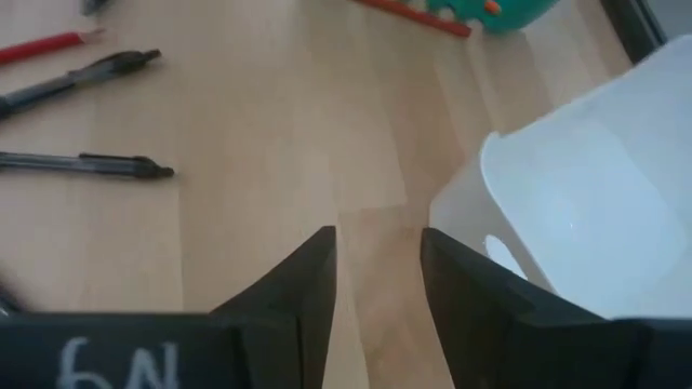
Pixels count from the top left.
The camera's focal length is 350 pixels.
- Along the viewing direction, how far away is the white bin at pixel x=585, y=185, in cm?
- Approximately 25.8 centimetres.
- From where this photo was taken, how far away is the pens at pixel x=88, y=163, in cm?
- Approximately 19.8 centimetres.
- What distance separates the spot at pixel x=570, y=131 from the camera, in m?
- Approximately 0.269 metres.
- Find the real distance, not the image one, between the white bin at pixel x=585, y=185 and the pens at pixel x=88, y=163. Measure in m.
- Approximately 0.330 metres.
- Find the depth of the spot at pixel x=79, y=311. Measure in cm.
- Approximately 18.4 centimetres.
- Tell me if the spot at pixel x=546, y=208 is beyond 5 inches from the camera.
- Yes.
